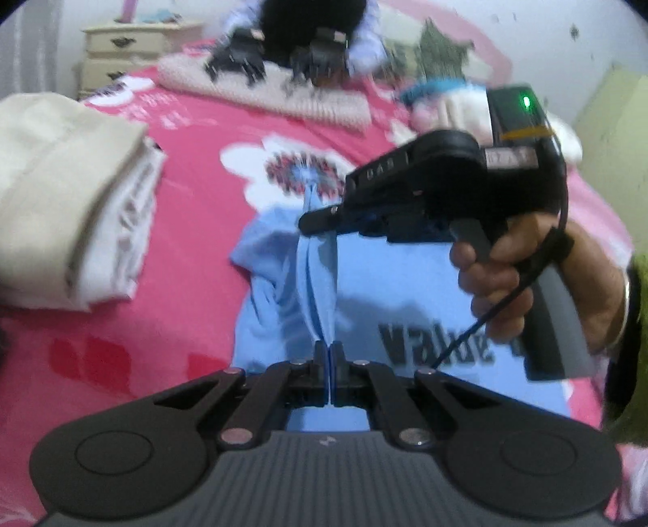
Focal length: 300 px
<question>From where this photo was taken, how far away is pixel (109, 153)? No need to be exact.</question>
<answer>Around 0.23 m.</answer>
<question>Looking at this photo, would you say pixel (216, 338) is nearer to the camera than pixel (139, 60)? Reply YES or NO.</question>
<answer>YES.</answer>
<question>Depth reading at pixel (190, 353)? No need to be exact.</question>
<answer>Around 0.24 m.</answer>
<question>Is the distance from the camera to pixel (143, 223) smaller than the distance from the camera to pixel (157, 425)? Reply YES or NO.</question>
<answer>NO.</answer>
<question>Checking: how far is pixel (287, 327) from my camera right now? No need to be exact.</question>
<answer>Around 0.26 m.</answer>
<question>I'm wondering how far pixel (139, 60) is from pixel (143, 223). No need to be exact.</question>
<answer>Around 1.41 m.</answer>
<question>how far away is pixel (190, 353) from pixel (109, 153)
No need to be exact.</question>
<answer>Around 0.22 m.</answer>
